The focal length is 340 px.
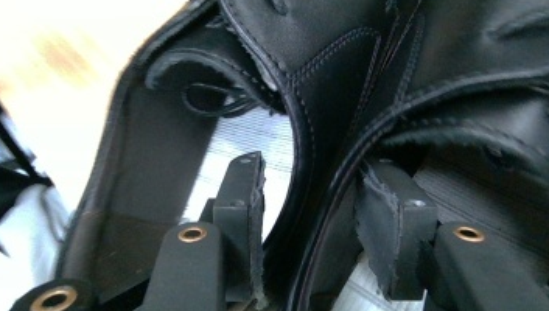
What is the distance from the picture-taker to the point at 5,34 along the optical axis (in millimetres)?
318

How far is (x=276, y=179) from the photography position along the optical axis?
18.7cm

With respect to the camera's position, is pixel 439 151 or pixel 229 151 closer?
pixel 439 151

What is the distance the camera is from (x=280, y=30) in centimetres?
8.9

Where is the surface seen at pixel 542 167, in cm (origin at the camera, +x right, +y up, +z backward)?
(5.3, -0.2, -6.5)

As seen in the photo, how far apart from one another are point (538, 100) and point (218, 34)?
78mm

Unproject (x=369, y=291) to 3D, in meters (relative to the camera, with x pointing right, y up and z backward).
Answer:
(0.045, -0.065, -0.158)

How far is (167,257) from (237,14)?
5.9cm

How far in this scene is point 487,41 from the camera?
73 mm

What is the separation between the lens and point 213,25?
97mm

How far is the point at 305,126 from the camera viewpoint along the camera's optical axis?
0.093m

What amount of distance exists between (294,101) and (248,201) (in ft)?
0.098

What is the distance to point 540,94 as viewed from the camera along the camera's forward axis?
6.8 cm

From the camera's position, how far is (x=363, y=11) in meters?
0.112

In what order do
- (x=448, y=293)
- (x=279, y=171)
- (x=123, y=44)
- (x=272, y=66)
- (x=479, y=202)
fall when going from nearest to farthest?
(x=448, y=293), (x=272, y=66), (x=479, y=202), (x=279, y=171), (x=123, y=44)

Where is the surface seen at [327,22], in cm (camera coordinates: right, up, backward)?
(1.5, 3.8, -9.8)

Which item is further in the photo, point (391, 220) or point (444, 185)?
point (444, 185)

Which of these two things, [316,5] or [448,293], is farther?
[316,5]

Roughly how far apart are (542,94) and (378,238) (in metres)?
0.046

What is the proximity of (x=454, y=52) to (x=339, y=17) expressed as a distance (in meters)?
0.037

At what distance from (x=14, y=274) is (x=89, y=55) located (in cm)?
17.2

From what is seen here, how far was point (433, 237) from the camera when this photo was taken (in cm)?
7.1

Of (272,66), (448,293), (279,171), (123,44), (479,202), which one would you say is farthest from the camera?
(123,44)
